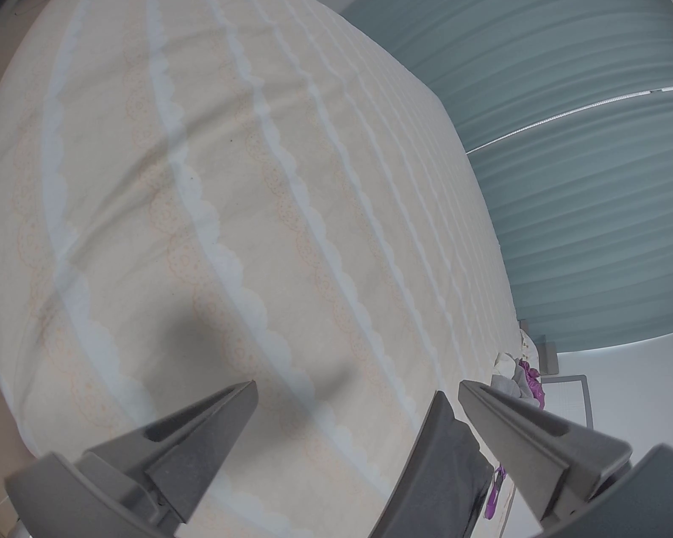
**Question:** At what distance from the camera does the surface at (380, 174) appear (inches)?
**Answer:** approx. 10 in

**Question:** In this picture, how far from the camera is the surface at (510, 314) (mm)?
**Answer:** approx. 846 mm

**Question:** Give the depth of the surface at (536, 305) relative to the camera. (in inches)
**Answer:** approx. 48 in

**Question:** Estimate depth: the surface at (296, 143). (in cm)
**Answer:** approx. 18 cm

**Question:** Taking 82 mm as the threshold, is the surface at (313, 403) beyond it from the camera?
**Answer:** yes

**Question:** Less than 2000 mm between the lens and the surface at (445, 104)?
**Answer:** yes

